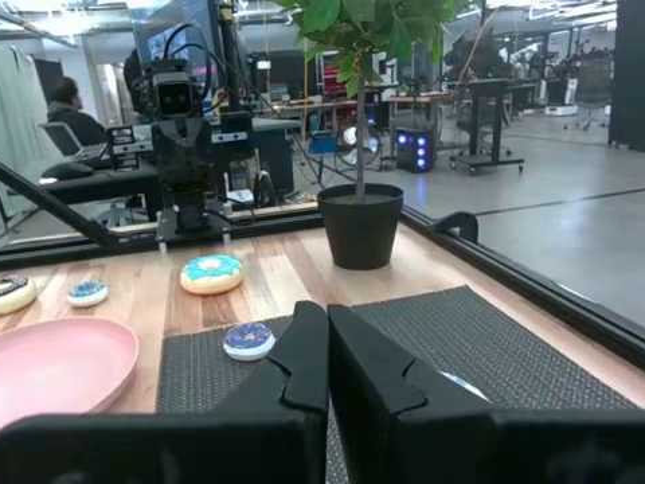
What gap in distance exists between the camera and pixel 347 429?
0.277 ft

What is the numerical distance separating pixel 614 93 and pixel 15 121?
17.683 feet

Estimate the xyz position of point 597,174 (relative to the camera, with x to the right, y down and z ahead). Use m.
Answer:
(2.533, -0.627, 4.275)

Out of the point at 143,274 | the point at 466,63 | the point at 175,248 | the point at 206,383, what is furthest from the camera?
the point at 466,63

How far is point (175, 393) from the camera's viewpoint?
0.364 metres

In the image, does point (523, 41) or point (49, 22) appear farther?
point (523, 41)

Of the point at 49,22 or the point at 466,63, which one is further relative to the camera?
the point at 466,63

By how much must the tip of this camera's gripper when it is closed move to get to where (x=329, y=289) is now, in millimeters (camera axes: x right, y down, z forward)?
(7, 40, 437)

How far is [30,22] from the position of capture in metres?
3.424

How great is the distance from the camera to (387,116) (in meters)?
4.741

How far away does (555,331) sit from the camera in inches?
17.29

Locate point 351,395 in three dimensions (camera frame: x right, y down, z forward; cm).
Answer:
(0.5, 2.8, 8.0)

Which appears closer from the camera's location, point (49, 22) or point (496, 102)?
point (49, 22)

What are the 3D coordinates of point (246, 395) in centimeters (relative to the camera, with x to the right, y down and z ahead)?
(-1.1, 2.2, 6.1)

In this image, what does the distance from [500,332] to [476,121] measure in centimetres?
428.9

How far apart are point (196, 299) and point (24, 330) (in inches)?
7.43

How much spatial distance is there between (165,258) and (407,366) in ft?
2.168

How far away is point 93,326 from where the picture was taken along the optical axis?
1.453ft

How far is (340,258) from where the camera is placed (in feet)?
1.994

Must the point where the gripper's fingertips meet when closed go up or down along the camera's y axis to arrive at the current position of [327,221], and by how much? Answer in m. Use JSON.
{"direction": "up", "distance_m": 0.048}

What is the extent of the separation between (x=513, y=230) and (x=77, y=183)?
9.034 ft

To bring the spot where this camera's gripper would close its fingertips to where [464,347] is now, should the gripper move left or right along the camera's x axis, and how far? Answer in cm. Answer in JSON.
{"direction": "right", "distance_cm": 13.0}

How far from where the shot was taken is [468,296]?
516 millimetres

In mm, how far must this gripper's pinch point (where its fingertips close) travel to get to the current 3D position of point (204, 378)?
311

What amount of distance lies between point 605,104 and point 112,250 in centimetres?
507.8

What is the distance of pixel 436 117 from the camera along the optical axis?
436.1 centimetres

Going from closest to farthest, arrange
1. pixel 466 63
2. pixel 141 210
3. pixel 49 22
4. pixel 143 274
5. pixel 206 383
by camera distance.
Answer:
1. pixel 206 383
2. pixel 143 274
3. pixel 141 210
4. pixel 49 22
5. pixel 466 63
